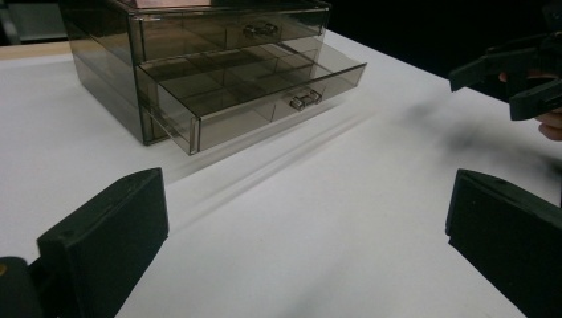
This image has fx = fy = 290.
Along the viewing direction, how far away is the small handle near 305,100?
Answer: 254 mm
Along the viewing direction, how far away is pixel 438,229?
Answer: 234 mm
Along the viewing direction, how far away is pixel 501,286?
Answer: 71 mm
